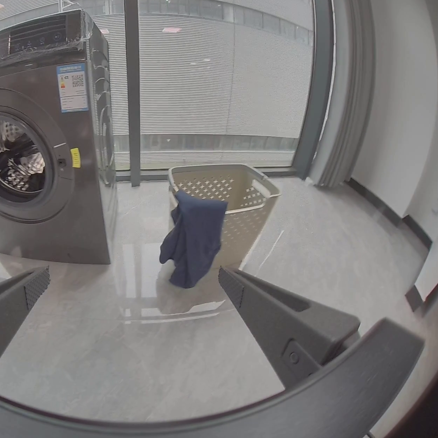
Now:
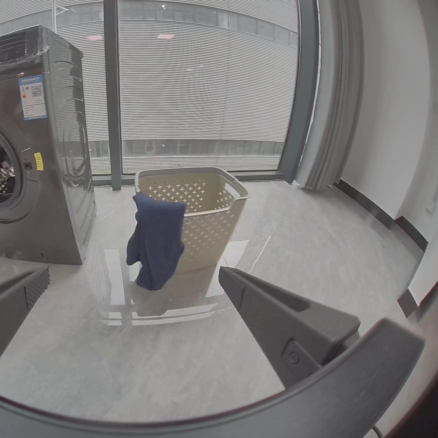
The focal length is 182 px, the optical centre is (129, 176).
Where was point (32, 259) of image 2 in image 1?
[56, 260]
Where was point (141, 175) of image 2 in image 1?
[173, 171]
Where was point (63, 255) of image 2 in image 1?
[91, 254]
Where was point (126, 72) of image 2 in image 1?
[146, 66]
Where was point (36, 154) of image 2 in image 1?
[74, 150]
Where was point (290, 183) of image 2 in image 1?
[303, 179]
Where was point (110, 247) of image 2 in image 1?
[136, 245]
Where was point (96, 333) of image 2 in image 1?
[132, 334]
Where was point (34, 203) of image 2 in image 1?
[66, 202]
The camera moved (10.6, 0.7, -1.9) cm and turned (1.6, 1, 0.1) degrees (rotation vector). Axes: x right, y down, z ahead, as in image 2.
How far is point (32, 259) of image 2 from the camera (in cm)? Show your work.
In image 1: (56, 260)
Lens distortion: too large to triangulate
Depth: about 69.4 cm
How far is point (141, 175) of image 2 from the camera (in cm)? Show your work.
In image 1: (173, 171)
Lens distortion: small
Without the rotation = (173, 171) rotated by (-1.6, -1, -0.1) degrees = (170, 176)
Parallax in x = 170 - 141 = 29 px
Pixels from centre = 170 - 129 = 41 px
Depth = (focal length * move right - pixels from centre * move ahead) / parallax = (182 * 10.6 - 41 * (-1.9)) / 29 = (1929.2 - (-77.9)) / 29 = 2007.1 / 29 = 69.2 cm
